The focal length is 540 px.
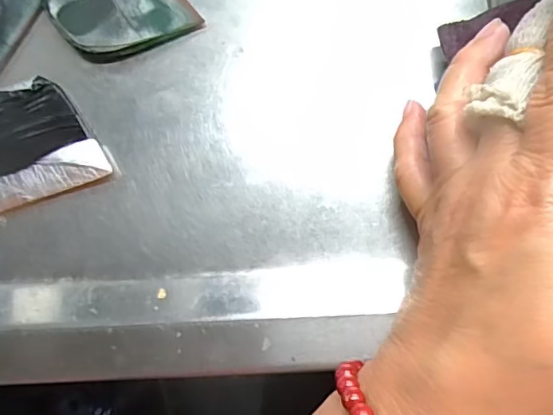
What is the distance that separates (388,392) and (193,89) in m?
0.169

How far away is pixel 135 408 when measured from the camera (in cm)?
73.0

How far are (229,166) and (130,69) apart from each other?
7.4cm

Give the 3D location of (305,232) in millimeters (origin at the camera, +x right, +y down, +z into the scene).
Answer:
(14, 12, 250)

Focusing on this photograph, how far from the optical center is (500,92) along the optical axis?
173mm

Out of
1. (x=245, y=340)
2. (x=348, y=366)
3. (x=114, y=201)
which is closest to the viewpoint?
(x=348, y=366)

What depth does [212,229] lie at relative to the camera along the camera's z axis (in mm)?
254

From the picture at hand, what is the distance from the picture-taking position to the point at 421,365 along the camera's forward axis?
16.3 cm

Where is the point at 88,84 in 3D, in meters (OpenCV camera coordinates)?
(-0.094, -0.062, 0.275)

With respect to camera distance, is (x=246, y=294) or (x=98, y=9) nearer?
(x=246, y=294)

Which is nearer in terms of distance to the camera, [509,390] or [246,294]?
[509,390]

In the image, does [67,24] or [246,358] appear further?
[67,24]

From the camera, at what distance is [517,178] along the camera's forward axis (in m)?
0.158

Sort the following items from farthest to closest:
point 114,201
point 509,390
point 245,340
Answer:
point 114,201 > point 245,340 > point 509,390

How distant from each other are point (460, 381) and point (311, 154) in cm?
13.3

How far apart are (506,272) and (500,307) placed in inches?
0.40

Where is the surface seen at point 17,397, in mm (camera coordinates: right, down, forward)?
(-317, 233, 697)

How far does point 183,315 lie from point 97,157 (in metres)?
0.087

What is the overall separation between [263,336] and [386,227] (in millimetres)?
74

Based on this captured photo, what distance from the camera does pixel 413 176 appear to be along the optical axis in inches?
8.59

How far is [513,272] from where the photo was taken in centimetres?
15.0

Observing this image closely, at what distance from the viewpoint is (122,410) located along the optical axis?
71.0 centimetres

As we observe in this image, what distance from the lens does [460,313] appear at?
15.9cm
